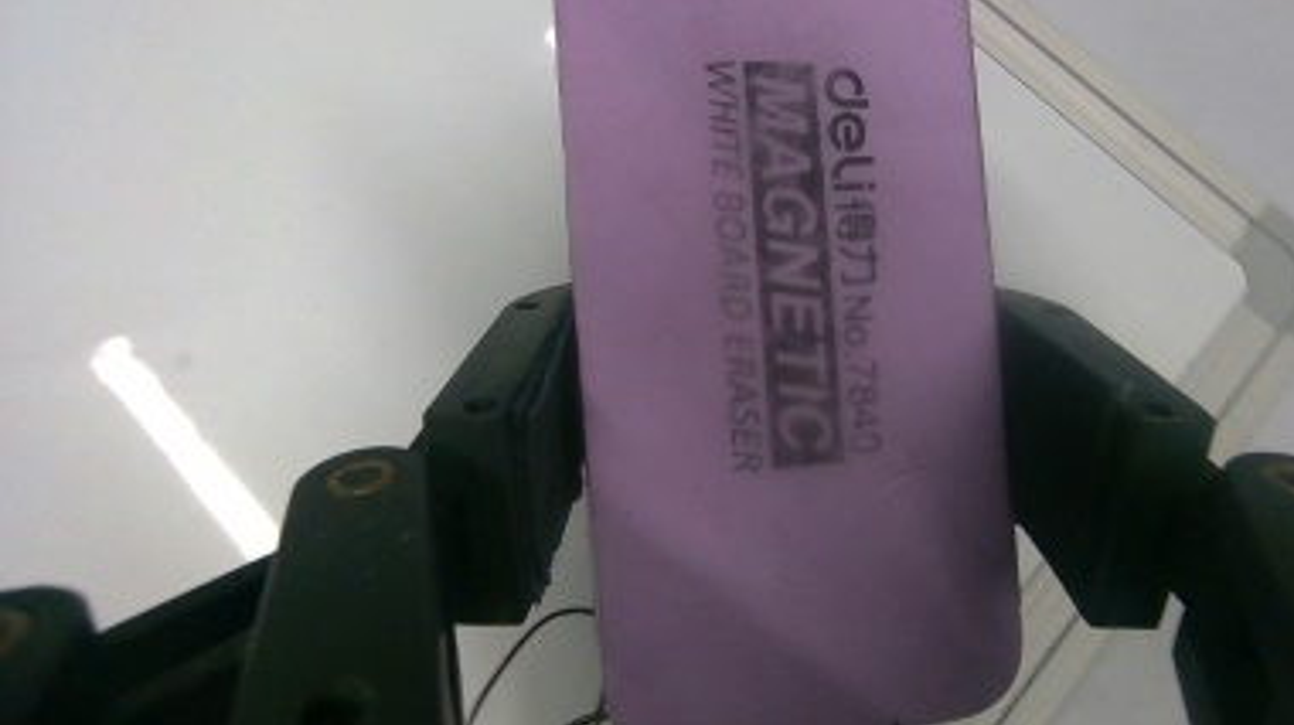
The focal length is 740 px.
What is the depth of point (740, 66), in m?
0.07
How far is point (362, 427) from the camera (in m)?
0.14
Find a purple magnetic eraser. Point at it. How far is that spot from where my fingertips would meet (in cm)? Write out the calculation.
Where the fingertips would meet: at (778, 376), depth ≈ 11.2 cm
Purple magnetic eraser: at (784, 263), depth ≈ 7.6 cm
Ahead = object depth - fingertip depth = 7.6 - 11.2 = -3.6 cm
Right of the fingertips ≈ -0.2 cm
Down from the fingertips ≈ -1.4 cm
Straight-line distance = √(ahead² + right² + down²) = √((-3.6)² + (-0.2)² + (-1.4)²) = 3.9 cm
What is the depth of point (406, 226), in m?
0.15
